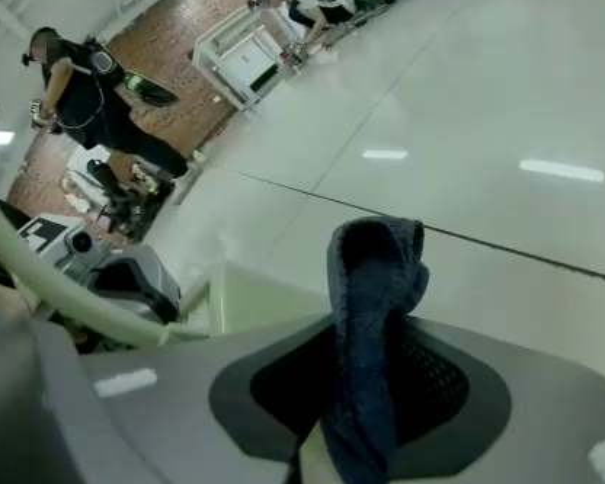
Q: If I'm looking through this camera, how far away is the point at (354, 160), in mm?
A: Approximately 283 millimetres.
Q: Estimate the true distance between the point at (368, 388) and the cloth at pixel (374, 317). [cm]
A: Approximately 3 centimetres.
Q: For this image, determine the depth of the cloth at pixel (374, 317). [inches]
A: Approximately 3 inches.
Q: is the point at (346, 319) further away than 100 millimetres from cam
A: Nope.
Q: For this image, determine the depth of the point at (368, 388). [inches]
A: Approximately 3 inches.
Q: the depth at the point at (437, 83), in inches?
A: Approximately 9 inches.
